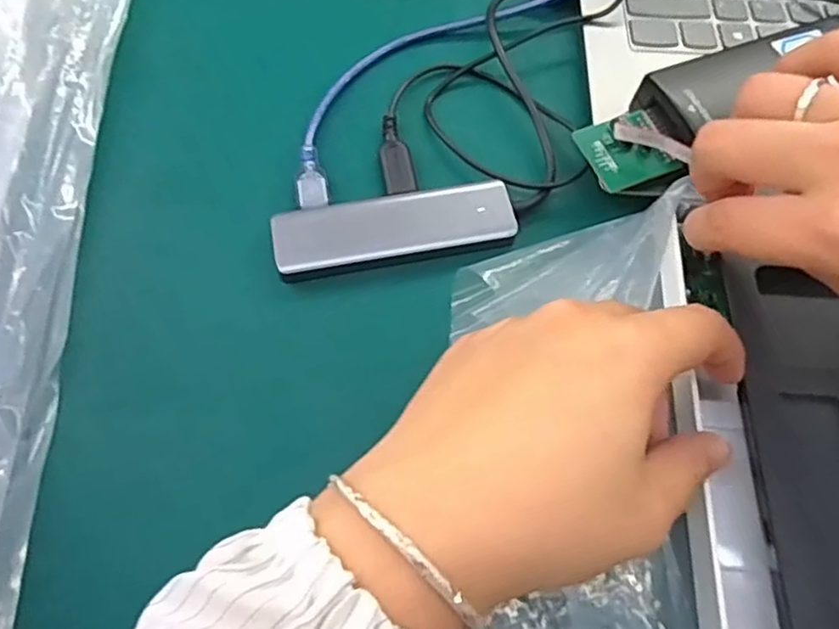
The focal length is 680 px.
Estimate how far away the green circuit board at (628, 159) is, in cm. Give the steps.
Opposite edges: (572, 133), (685, 167)
True size ≈ 5.0 cm
Size in pixels = √((685 - 572)² + (167 - 133)²) = 118 px
Depth = focal length × true size / size in pixels = 680 × 5.0 / 118 = 28.8 cm
